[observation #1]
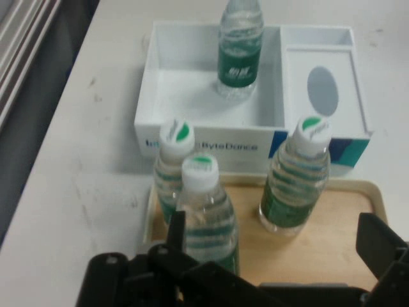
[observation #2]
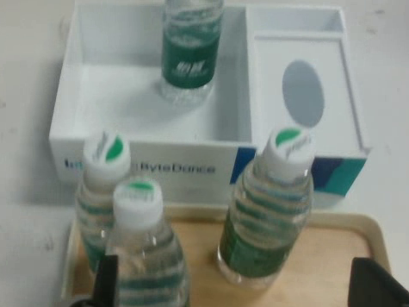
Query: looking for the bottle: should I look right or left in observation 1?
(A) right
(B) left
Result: A
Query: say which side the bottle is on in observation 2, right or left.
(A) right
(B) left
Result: A
